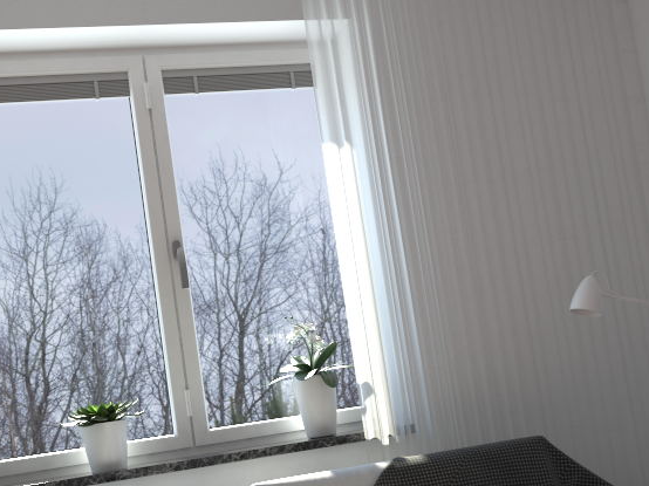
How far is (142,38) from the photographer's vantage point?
149 inches

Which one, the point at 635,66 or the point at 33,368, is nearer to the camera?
the point at 33,368

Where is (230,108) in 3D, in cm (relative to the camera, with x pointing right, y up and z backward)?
(-36, 51, -397)

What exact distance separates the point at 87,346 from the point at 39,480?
0.50m

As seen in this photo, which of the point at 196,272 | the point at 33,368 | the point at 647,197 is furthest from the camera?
the point at 647,197

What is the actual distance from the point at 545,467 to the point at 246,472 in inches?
39.3

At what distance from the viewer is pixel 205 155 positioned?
12.8ft

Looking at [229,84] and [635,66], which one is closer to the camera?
[229,84]

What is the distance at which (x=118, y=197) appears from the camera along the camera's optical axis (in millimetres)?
3786

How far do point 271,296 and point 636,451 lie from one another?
1.48 metres

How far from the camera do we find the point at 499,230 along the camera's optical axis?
3.84 metres

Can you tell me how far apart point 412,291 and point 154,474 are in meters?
1.11

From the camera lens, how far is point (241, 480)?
3477mm

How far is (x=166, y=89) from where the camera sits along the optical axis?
12.8 feet

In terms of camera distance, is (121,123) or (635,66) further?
(635,66)

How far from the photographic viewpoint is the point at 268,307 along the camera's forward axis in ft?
12.7

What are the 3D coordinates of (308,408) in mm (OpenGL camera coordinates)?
(-56, -586, -3656)

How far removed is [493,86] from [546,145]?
300 millimetres

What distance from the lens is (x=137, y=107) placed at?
12.6 feet

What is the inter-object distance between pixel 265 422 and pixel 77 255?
90 centimetres

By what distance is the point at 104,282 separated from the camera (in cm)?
371

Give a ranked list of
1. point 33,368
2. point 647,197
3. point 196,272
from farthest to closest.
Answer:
point 647,197 → point 196,272 → point 33,368

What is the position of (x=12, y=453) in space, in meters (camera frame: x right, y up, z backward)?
(-1.07, -0.72, -3.51)
